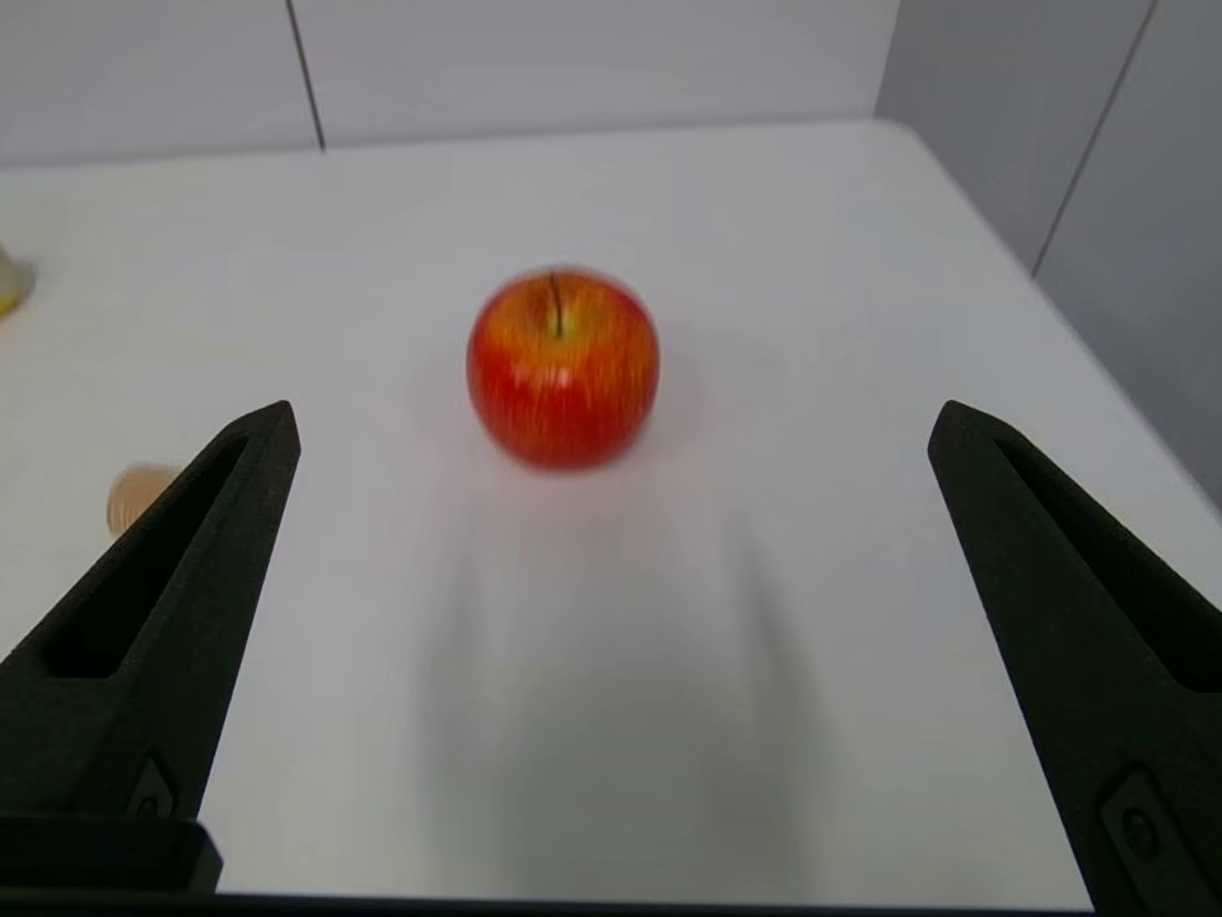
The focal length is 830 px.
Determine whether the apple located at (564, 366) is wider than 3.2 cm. yes
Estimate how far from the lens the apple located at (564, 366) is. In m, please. approximately 0.311 m
